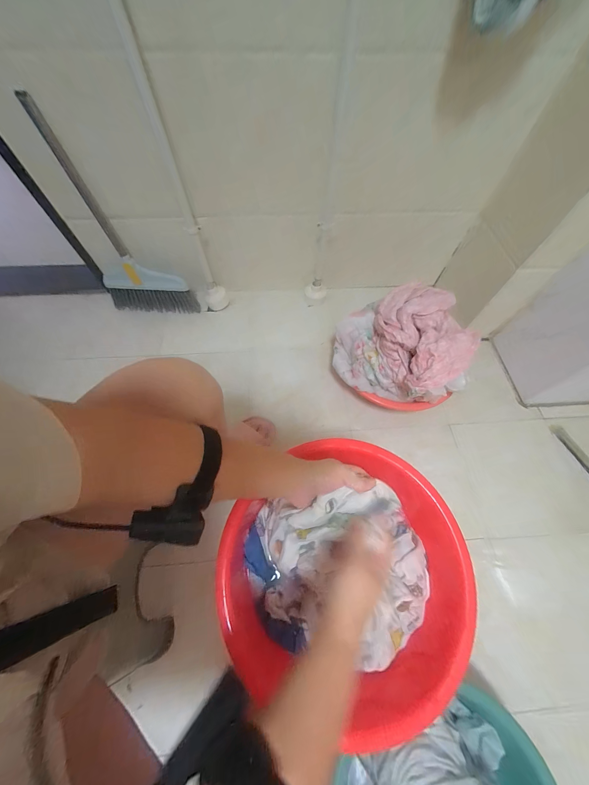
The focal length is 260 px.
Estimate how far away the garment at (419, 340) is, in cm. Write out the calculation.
Endpoints: (393, 290), (446, 385)
Actual size ≈ 27.0 cm
Size in pixels = √((446 − 393)² + (385 − 290)²) = 109 px
Depth = focal length × actual size ÷ size in pixels = 260 × 27.0 ÷ 109 = 64.4 cm
